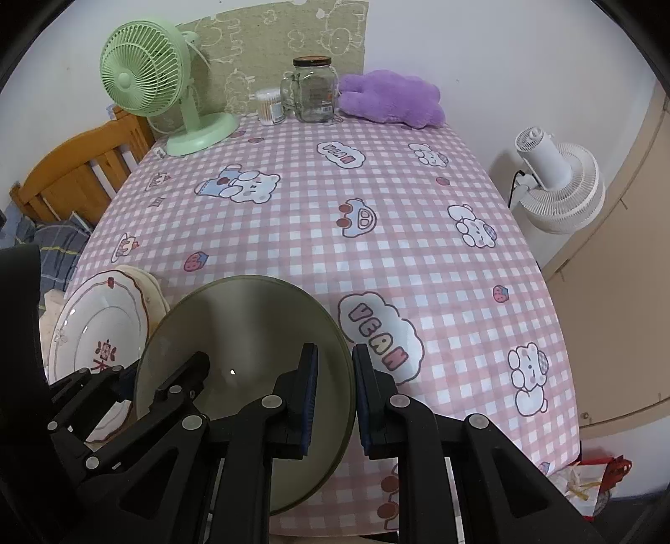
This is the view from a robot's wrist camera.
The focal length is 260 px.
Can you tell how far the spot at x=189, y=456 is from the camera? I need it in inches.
2.1
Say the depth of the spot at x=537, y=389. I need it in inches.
7.6
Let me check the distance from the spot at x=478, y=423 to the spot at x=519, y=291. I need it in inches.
10.4
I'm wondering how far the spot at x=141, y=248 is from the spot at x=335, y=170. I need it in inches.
11.9
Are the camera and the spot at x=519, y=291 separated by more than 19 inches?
no
